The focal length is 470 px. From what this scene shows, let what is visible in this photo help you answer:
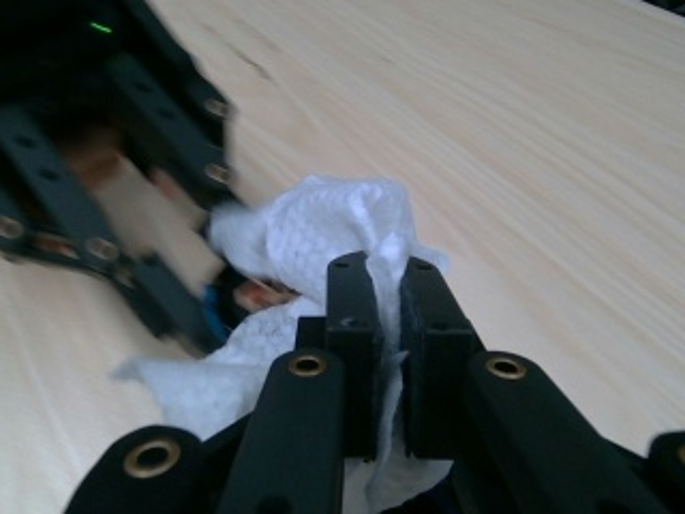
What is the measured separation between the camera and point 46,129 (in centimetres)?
14.4

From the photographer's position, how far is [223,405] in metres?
0.09

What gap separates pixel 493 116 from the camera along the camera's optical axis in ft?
0.96

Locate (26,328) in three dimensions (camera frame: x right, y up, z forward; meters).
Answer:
(-0.127, -0.029, 0.183)

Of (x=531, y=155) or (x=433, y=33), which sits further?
(x=433, y=33)

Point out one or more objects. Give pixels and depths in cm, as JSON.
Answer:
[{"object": "white tissue", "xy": [328, 230], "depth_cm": 11.3}]

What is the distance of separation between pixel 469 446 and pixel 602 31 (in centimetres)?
41.6

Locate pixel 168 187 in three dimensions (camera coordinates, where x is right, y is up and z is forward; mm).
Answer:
(-62, 25, 163)

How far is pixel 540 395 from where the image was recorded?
6.2 cm

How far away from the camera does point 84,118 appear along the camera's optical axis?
161 millimetres

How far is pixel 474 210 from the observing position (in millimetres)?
238

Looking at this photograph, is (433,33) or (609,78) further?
(433,33)

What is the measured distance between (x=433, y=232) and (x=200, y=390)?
0.16 metres

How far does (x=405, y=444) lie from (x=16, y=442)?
0.481ft

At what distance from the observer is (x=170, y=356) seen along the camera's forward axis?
0.586 feet

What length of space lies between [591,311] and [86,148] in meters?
0.21

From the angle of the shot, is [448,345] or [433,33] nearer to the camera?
[448,345]

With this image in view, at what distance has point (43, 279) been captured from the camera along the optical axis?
0.649 feet
